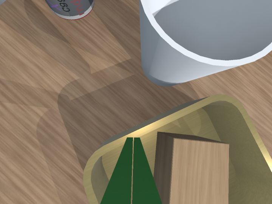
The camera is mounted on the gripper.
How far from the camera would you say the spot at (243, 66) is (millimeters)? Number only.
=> 167
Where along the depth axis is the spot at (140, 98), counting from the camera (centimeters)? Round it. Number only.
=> 15
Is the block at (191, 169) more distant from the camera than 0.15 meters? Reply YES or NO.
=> NO
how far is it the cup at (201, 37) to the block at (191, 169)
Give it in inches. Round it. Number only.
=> 5
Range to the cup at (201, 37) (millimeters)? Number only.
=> 131
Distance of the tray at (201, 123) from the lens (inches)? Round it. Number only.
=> 6
